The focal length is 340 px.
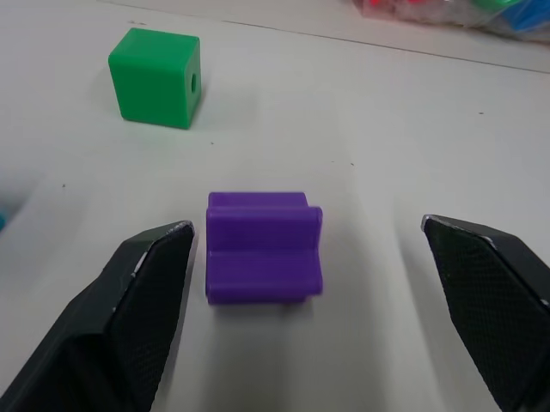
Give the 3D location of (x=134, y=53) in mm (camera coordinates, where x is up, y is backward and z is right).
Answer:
(57, -128, -54)

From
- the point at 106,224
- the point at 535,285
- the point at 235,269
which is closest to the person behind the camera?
the point at 535,285

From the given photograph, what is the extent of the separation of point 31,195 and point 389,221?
0.126 metres

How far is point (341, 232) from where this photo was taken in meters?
0.119

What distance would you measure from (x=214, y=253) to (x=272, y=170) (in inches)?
2.22

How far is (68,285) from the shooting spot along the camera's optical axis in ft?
0.309

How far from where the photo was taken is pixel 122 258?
7.1cm

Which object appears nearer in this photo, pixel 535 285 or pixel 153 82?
pixel 535 285

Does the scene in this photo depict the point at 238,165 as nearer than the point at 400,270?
No

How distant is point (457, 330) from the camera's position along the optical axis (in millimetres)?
85

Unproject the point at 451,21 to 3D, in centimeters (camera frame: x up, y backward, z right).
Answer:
(17.6, -32.1, 17.0)

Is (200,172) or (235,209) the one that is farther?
(200,172)

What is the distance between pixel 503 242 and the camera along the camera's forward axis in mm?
71

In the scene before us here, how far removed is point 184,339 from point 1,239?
0.212 feet

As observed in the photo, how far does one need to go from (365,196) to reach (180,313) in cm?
8.1

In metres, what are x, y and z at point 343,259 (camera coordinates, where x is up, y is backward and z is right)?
(-0.019, -0.112, 0.023)

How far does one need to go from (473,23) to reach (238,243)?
0.354 metres

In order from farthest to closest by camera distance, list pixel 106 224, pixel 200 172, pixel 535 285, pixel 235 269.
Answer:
pixel 200 172 > pixel 106 224 > pixel 235 269 > pixel 535 285

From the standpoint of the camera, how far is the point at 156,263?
0.076m

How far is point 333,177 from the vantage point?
0.454 feet

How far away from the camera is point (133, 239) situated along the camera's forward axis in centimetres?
7.9

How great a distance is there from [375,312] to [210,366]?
5.1cm

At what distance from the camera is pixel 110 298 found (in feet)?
0.201
